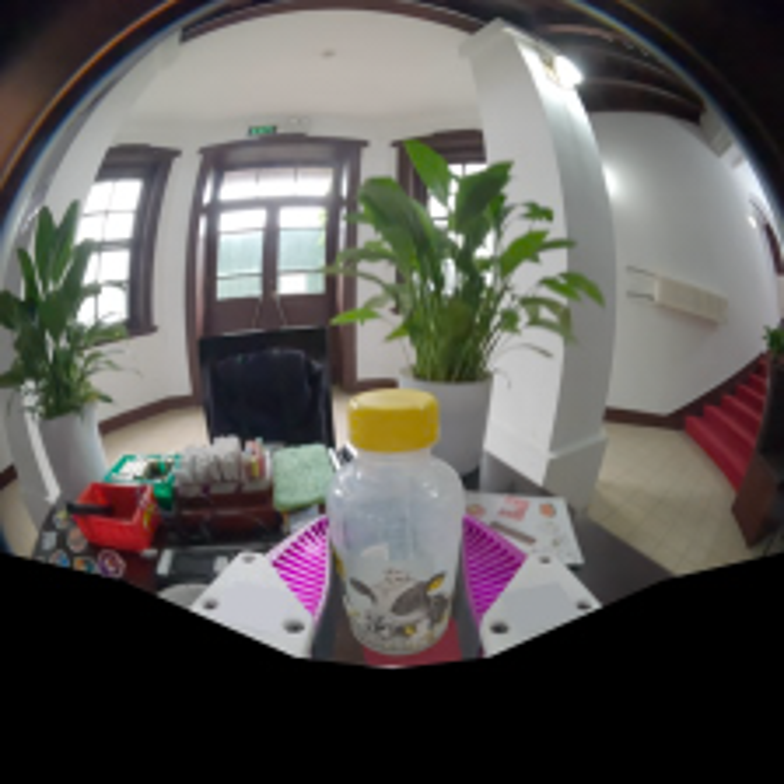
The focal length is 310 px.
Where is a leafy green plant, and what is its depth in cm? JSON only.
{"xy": [446, 323], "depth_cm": 41.8}
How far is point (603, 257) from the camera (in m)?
0.947
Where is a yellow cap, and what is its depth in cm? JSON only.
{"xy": [386, 421], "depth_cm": 9.4}
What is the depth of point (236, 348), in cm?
85.4
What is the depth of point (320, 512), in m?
0.330
